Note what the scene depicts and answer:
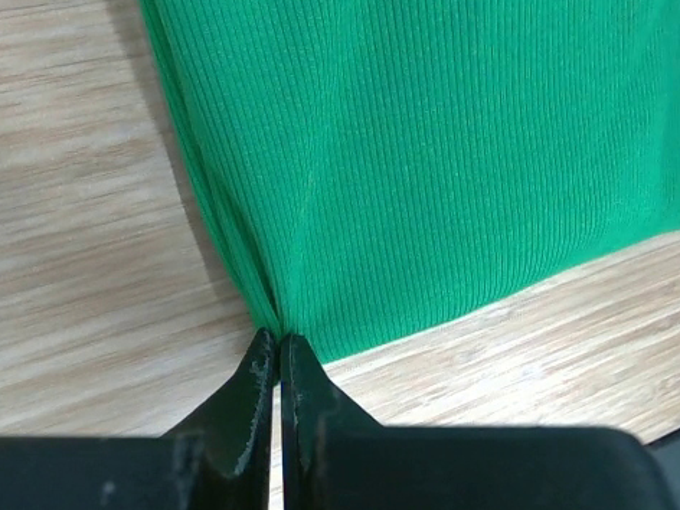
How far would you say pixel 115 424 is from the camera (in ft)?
0.473

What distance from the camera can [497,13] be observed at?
0.503 feet

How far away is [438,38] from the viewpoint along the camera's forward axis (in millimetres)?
148

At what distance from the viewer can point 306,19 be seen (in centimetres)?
13.0

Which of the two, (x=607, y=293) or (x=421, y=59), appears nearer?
(x=421, y=59)

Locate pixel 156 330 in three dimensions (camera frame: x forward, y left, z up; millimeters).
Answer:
(141, 47, -19)

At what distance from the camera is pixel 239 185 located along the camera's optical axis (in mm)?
133

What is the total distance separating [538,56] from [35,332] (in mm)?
151

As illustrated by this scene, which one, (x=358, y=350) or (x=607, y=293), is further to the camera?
(x=607, y=293)

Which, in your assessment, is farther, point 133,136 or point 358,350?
point 358,350

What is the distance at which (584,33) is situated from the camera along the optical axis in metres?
0.167

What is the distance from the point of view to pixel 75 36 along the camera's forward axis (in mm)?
113

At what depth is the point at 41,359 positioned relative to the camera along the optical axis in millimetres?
130

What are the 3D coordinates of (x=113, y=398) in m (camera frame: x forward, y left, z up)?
(0.142, 0.059, -0.037)

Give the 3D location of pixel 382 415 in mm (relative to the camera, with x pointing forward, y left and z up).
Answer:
(185, -14, -53)

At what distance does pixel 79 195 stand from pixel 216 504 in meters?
0.098

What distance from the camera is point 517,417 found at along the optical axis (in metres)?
0.216

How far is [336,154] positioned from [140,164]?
0.049 meters

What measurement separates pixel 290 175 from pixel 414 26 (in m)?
0.049

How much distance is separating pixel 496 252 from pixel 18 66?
13.5 centimetres

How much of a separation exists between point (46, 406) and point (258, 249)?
0.066 meters

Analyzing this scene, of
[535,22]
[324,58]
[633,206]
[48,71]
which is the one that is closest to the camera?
[48,71]

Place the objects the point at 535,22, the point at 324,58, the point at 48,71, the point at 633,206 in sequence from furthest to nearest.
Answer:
the point at 633,206 > the point at 535,22 > the point at 324,58 > the point at 48,71
